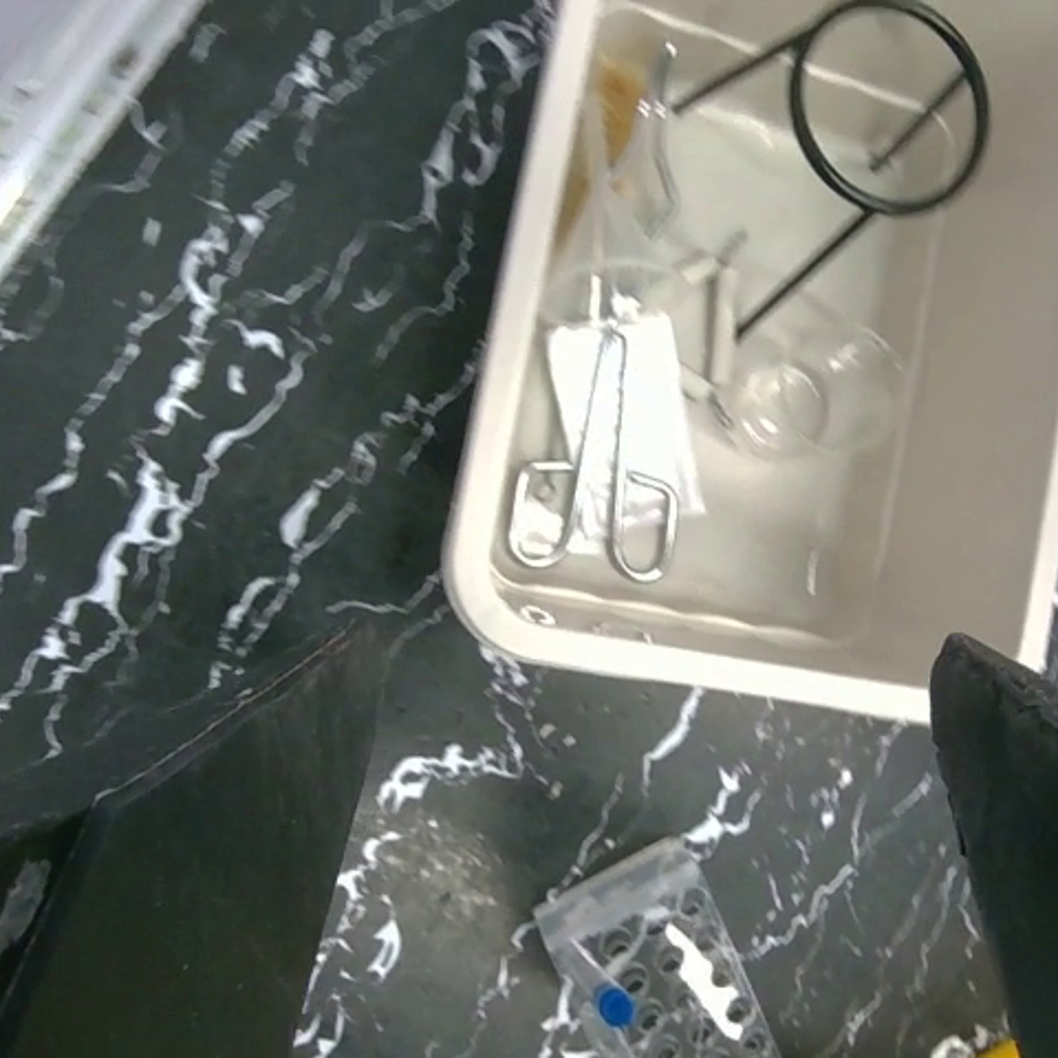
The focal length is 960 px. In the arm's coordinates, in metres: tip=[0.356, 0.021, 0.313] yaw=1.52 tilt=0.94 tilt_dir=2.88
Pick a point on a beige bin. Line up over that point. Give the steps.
Beige bin: pixel (854, 556)
Spot straight below the gripper: (520, 610)
Gap right in the image ≈ 0.175 m
Gap up in the image ≈ 0.019 m
Image right, in the arm's axes = (cos(yaw), sin(yaw)) = (cos(1.52), sin(1.52)) = (0.051, 0.999)
Image up, in the arm's axes = (-sin(yaw), cos(yaw)) = (-0.999, 0.051)
Move = gap right × image right + gap up × image up = 0.175 × (0.051, 0.999) + 0.019 × (-0.999, 0.051) = (-0.010, 0.176) m
Target = tip + move = (0.356, 0.021) + (-0.010, 0.176) = (0.346, 0.197) m
Length of the move = √((-0.010)² + 0.176²) = 0.176 m
Lined up before the move (within 0.02 m)? 0.176 ≥ 0.02, so no
